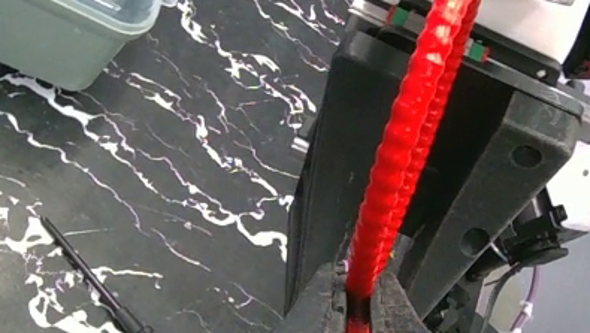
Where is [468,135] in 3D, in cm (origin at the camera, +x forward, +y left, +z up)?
(18.7, -5.1, 0.9)

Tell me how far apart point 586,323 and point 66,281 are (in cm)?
58.9

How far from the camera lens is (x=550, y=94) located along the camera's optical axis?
16.8cm

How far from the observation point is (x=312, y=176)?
0.19m

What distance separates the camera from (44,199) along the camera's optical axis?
0.46 m

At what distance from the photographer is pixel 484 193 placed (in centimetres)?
17.8

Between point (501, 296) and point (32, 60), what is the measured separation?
493mm

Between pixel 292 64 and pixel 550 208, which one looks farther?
pixel 292 64

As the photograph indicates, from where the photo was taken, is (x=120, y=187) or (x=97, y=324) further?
(x=120, y=187)

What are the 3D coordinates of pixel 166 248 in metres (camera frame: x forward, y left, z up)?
(0.490, 0.093, -0.061)

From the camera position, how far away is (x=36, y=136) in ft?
1.57

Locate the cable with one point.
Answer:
(418, 93)

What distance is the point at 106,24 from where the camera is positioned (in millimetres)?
415

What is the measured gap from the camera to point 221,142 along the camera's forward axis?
563 millimetres

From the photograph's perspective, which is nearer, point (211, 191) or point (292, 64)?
point (211, 191)

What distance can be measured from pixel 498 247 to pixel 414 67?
0.51 m

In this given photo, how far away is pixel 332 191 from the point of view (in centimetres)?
19.3

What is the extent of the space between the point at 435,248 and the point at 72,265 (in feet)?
1.06
